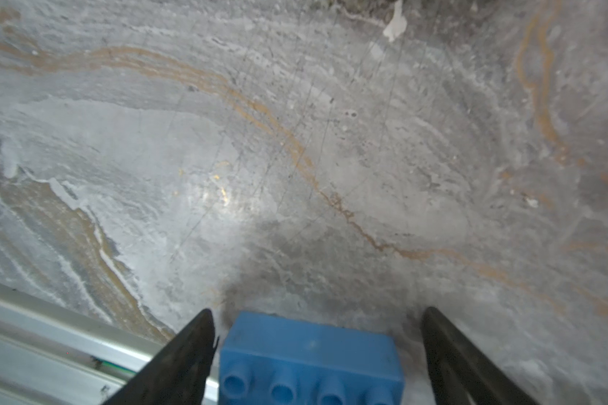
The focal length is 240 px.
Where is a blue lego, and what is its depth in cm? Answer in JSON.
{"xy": [286, 362], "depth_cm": 8.2}
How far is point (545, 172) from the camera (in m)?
0.084
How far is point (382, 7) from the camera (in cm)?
8.0
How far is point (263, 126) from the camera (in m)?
0.090
